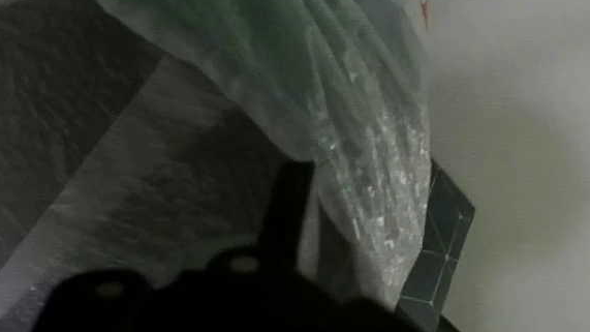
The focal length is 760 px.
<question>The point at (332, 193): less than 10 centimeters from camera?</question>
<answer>No</answer>
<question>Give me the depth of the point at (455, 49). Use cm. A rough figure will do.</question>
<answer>52</answer>
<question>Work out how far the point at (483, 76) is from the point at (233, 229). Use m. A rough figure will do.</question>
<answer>0.21</answer>
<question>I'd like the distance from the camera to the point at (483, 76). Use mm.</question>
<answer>526</answer>
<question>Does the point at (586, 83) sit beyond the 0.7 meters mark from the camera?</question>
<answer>No</answer>
